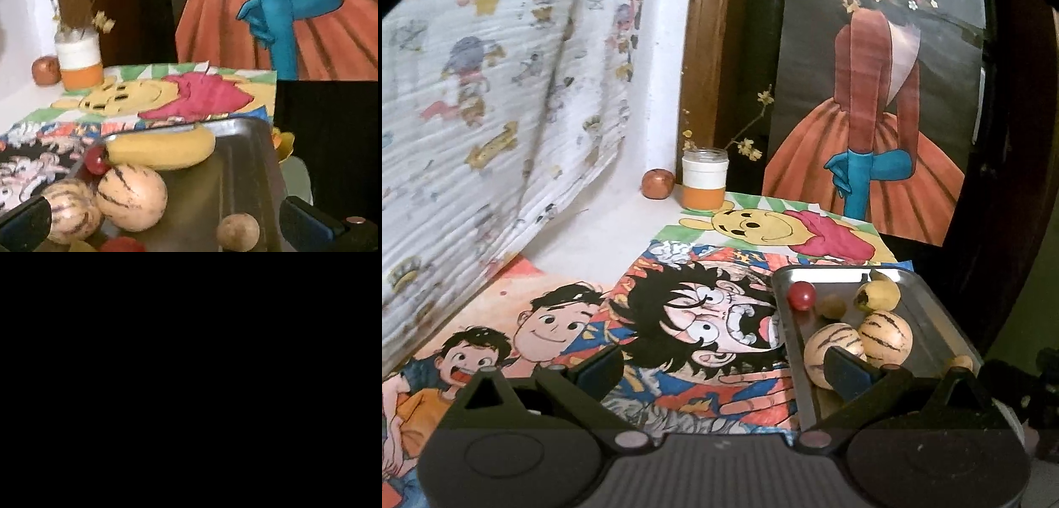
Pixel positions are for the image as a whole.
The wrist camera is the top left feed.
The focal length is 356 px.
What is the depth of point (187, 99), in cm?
52.3
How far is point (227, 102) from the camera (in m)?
0.499
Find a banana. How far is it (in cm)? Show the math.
Position in the image: (161, 150)
Edges: (159, 133), (163, 170)
Size in the image = √((163 − 159)² + (170 − 133)²) = 37 px
Actual size ≈ 3.2 cm
Distance = focal length × actual size / size in the image = 356 × 3.2 / 37 = 30.8 cm
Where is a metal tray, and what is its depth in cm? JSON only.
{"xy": [249, 162], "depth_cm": 33.0}
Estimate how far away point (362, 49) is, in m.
0.744
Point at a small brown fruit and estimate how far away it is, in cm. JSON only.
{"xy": [238, 231], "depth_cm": 22.1}
